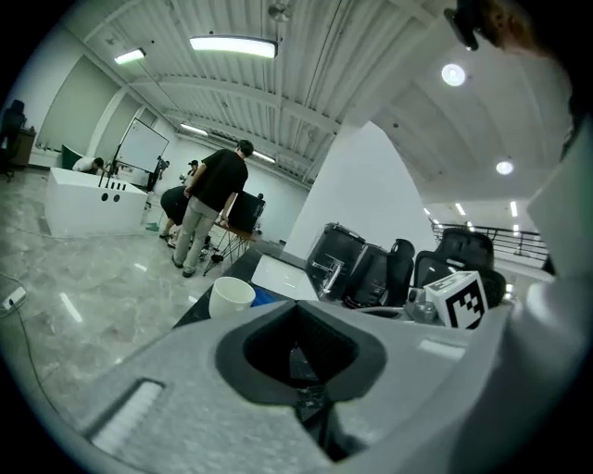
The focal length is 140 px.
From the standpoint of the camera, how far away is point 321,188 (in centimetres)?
165.2

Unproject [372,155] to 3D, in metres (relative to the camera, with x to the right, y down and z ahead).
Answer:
(1.598, -1.650, 2.467)

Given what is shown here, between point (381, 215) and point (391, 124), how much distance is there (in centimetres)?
246.9

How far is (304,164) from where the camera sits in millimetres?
3704

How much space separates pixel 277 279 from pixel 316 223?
112.0 centimetres

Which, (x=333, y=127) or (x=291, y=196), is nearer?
(x=333, y=127)

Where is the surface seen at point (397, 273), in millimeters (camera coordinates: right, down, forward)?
(989, 379, 1171)

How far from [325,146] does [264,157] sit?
2.099m

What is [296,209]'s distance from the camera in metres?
4.419

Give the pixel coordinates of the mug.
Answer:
[231, 296]

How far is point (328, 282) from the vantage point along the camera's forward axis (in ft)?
2.306

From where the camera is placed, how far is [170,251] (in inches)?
66.01

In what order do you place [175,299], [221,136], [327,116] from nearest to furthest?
[175,299], [327,116], [221,136]

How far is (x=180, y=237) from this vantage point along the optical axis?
143.8cm

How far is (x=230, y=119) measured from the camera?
2973mm

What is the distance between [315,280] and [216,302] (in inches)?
26.01

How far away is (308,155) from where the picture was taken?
11.754ft

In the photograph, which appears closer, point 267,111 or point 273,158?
point 267,111
